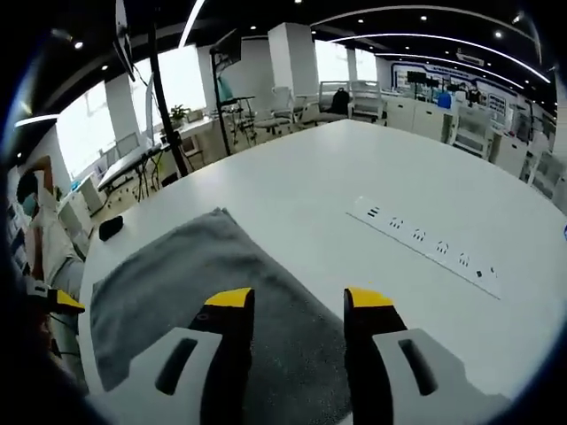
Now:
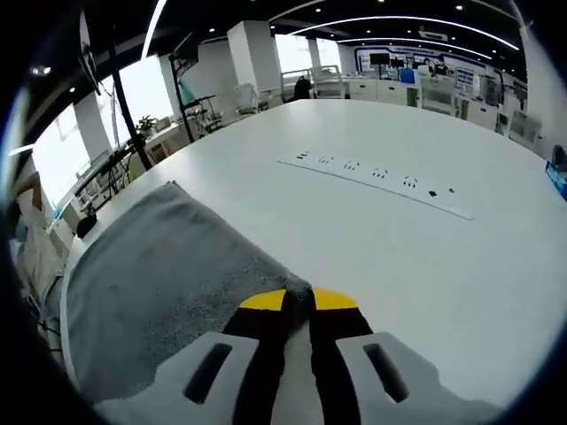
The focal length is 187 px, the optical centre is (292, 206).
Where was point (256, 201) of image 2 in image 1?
[334, 266]
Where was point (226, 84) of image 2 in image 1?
[262, 84]
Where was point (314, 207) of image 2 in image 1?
[391, 283]
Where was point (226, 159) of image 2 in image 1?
[285, 193]
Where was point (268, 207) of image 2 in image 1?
[349, 277]
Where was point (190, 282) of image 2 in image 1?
[279, 357]
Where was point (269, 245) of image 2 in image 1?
hidden
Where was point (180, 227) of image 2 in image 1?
[250, 286]
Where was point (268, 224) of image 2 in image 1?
hidden
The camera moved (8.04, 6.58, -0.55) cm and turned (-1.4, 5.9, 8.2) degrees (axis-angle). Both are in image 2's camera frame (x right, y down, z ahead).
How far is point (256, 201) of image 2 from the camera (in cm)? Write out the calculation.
In image 1: (334, 266)
Lens distortion: small
Without the rotation = (334, 266) rotated by (1.4, -5.9, -8.2) degrees = (322, 255)
Shift in x = 322 - 256 = 66 px
Pixels from centre = 322 - 292 = 30 px
Depth = (focal length * move right - pixels from centre * move ahead) / shift = (187 * 8.04 - 30 * (-0.55)) / 66 = (1503.48 - (-16.5)) / 66 = 1519.98 / 66 = 23.0 cm
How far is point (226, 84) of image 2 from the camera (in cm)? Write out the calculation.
In image 1: (262, 84)
Lens distortion: too large to triangulate
Estimated depth: about 378.5 cm
